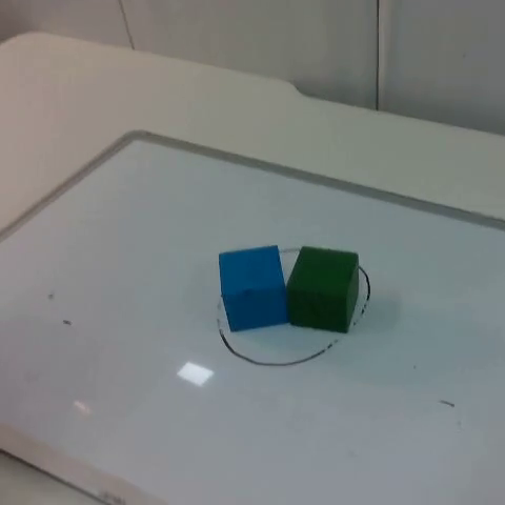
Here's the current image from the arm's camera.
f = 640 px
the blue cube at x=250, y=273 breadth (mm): 49
